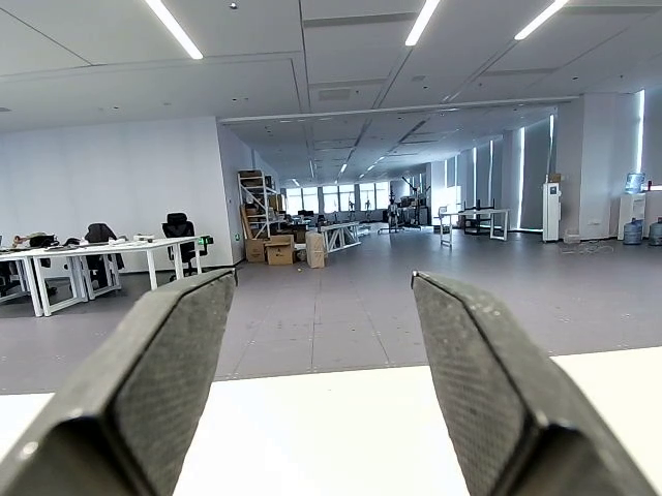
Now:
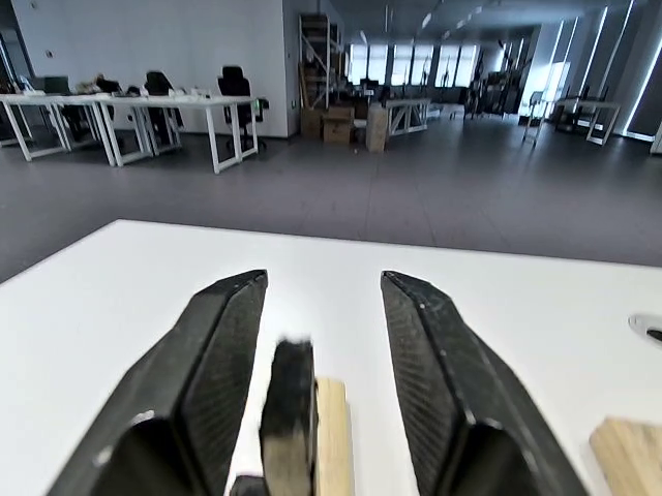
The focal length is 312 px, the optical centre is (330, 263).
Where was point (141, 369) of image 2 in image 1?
on the gripper
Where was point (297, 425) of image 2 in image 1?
moved
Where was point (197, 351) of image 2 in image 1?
on the gripper
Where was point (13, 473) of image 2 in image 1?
out of view
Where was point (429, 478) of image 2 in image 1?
on the gripper
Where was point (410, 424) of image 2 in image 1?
on the gripper
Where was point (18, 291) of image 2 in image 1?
out of view
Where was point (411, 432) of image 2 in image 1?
on the gripper
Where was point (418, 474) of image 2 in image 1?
on the gripper
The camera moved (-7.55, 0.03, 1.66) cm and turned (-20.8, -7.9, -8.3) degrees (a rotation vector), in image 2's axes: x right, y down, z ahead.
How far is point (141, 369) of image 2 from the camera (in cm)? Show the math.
In image 1: it moves with the camera, so can't triangulate
Depth by eye ≈ 5.8 cm
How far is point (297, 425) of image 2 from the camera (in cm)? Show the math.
In image 1: it moved, so can't triangulate
Depth by eye ≈ 8.5 cm
